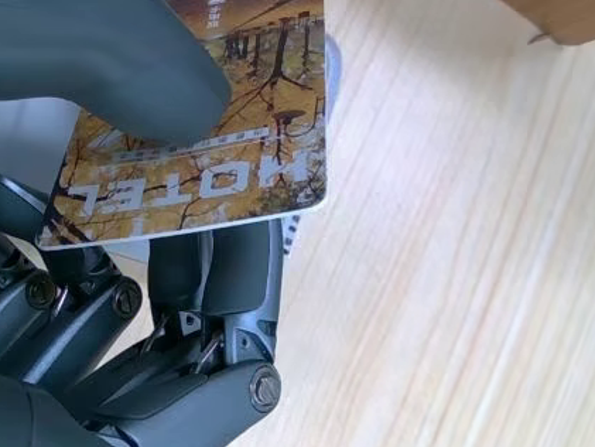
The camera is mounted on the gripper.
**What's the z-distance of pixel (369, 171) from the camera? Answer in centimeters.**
24.6

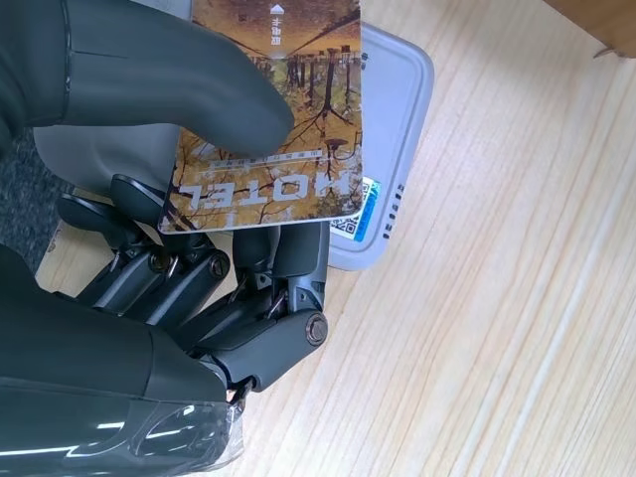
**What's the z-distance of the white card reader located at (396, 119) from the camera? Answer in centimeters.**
18.8

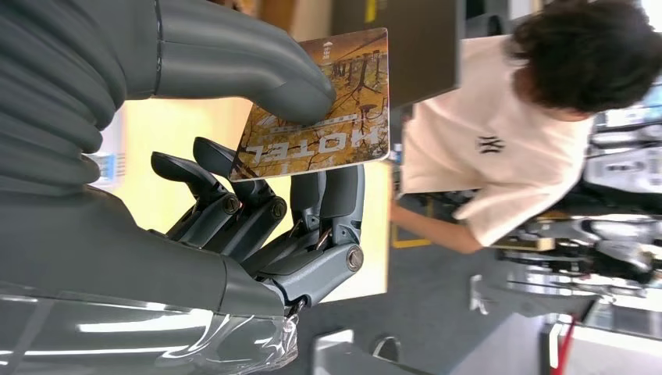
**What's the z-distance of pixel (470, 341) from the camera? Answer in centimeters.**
315.6

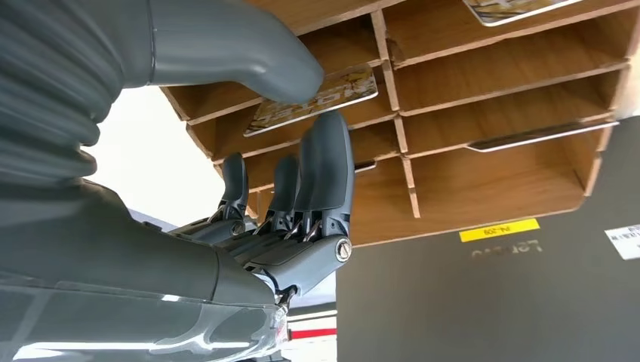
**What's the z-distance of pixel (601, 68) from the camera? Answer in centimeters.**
14.3

